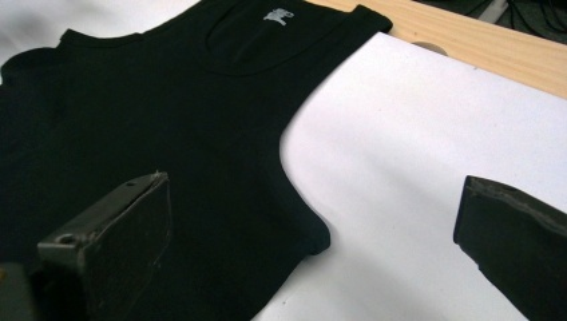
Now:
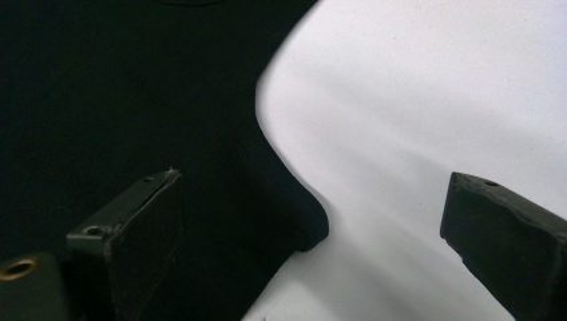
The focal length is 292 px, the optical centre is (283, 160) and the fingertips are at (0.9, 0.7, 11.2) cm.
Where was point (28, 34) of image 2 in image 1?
[106, 89]
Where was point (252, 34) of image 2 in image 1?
[277, 100]
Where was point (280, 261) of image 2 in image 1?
[294, 263]
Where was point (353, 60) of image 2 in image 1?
[350, 124]
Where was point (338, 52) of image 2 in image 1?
[339, 118]
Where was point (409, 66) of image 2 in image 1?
[389, 130]
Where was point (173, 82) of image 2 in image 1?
[218, 132]
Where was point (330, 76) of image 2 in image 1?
[334, 135]
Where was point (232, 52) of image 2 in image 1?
[262, 113]
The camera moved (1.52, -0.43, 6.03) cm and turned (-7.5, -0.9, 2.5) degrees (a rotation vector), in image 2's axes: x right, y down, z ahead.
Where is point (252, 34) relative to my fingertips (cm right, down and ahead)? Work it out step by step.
Match in image 1: (277, 100)
Lens distortion: small
Corrected for the turn = (277, 100) rotated by (7.5, 0.9, -2.5) degrees = (278, 59)
Parallax in x = 278 - 252 = 26 px
Pixels from centre = 278 - 283 = -5 px
Depth = (focal length * move right - pixels from centre * move ahead) / parallax = (292 * 1.52 - (-5) * 6.03) / 26 = (443.84 - (-30.15)) / 26 = 473.99 / 26 = 18.2 cm
Right of the camera = (x - centre x) * depth / focal length = (252 - 283) * 18.2 / 292 = -1.9 cm
Down from the camera = (y - centre y) * depth / focal length = (34 - 160) * 18.2 / 292 = -7.9 cm
From the fingertips = (right, down, depth) - fingertips = (-1.9, -7.9, 18.2) - (0.9, 0.7, 11.2) = (-2.8, -8.6, 7.0) cm
Between the fingers? no
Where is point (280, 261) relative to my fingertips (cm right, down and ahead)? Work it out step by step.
Match in image 1: (294, 263)
Lens distortion: small
Corrected for the turn = (294, 263) rotated by (7.5, 0.9, -2.5) degrees = (302, 221)
Parallax in y = 221 - 261 = -40 px
Pixels from centre = 221 - 160 = 61 px
Depth = (focal length * move down - pixels from centre * move ahead) / parallax = (292 * (-0.43) - 61 * 6.03) / (-40) = (-125.56 - 367.83) / (-40) = -493.39 / (-40) = 12.3 cm
Right of the camera = (x - centre x) * depth / focal length = (280 - 283) * 12.3 / 292 = -0.1 cm
Down from the camera = (y - centre y) * depth / focal length = (261 - 160) * 12.3 / 292 = 4.3 cm
From the fingertips = (right, down, depth) - fingertips = (-0.1, 4.3, 12.3) - (0.9, 0.7, 11.2) = (-1.0, 3.6, 1.1) cm
Between the fingers? no
